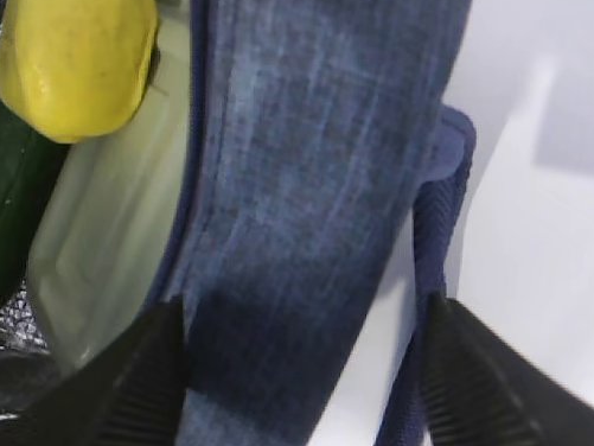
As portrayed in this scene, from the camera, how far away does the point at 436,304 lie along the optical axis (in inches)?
4.43

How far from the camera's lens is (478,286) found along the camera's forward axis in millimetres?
191

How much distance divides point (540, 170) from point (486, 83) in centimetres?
3.6

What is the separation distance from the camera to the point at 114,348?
96mm

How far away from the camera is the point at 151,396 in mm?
98

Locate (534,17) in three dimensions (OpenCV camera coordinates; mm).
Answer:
(77, -67, 188)

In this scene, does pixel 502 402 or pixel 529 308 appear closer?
pixel 502 402

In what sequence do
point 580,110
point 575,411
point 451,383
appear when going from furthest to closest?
1. point 580,110
2. point 451,383
3. point 575,411

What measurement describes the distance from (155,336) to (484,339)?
5.6cm

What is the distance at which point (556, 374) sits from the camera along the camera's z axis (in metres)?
0.173

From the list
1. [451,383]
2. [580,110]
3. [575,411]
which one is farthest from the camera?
[580,110]

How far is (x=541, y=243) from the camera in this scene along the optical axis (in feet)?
0.590

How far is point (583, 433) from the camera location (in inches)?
2.84

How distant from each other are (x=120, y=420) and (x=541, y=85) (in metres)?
0.160

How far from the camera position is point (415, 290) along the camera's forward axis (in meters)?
0.203

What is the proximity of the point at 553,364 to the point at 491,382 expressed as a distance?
102 mm

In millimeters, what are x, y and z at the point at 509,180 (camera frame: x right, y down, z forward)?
(69, -14, 188)

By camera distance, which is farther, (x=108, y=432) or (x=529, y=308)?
(x=529, y=308)

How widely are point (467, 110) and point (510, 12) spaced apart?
0.034 metres

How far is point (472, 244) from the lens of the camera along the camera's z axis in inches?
7.62

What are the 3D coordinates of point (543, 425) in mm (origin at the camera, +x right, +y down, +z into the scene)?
(31, 26, 74)

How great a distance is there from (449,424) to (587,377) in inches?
3.41

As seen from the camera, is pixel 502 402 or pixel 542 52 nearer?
pixel 502 402
